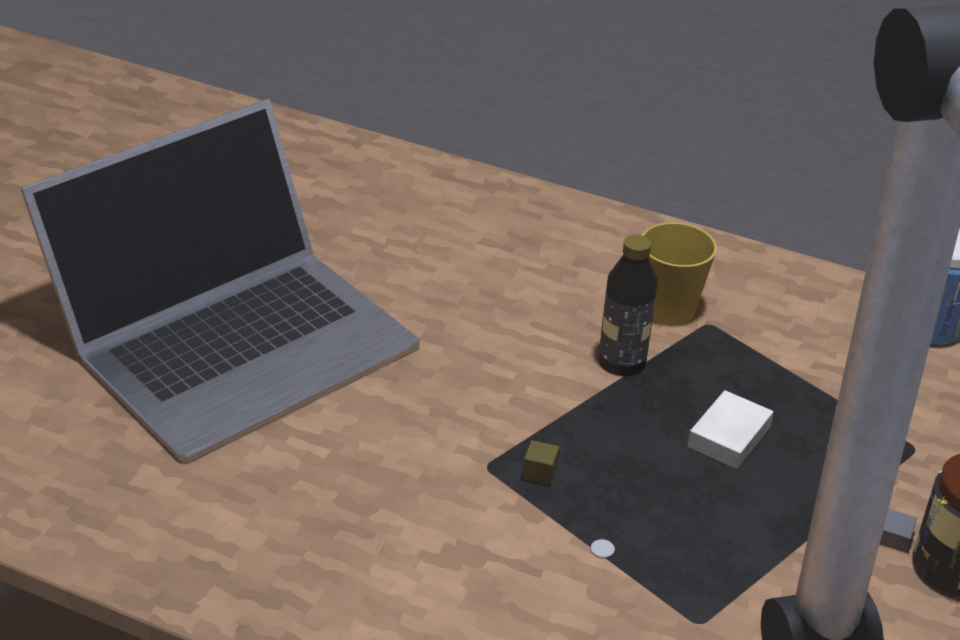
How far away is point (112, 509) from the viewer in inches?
62.93

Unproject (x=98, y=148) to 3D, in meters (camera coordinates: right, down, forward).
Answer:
(-0.515, -0.232, 2.130)

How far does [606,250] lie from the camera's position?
1.996 meters

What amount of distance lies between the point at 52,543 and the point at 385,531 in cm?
32.9

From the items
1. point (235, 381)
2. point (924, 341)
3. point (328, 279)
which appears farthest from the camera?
point (328, 279)

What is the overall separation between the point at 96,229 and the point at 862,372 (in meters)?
0.928

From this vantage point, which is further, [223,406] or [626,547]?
[223,406]

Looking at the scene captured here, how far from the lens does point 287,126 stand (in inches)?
86.47

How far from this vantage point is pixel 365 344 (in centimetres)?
180.6

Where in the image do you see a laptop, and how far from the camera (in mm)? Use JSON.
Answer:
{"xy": [204, 283], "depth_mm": 1854}

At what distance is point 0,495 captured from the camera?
5.271 feet

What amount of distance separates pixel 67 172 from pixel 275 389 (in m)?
0.331

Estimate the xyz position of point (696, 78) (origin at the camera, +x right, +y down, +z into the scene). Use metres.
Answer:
(0.497, -0.554, 3.617)

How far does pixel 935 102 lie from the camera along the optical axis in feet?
3.389

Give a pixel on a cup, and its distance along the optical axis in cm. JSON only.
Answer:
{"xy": [679, 279], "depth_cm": 182.4}

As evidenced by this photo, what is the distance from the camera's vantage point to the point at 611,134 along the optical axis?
11.171ft

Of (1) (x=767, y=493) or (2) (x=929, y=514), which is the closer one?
(2) (x=929, y=514)

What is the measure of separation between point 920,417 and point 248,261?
80.0 centimetres

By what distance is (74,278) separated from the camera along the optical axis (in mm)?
1754
